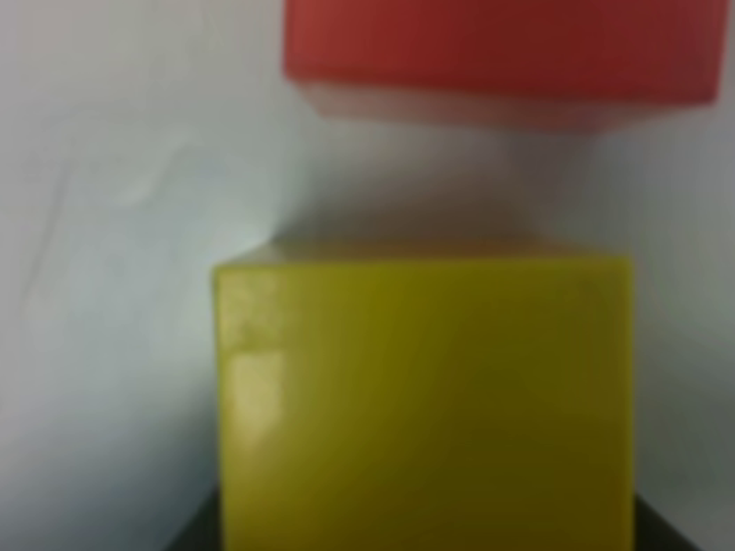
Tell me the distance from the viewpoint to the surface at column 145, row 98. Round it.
11 cm
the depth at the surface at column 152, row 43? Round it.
11 cm
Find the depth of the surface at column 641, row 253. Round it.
11 cm
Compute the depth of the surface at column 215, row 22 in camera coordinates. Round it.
11 cm
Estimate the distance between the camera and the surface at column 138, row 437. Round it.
11 cm
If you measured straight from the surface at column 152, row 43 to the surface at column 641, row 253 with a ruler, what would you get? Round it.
7 cm
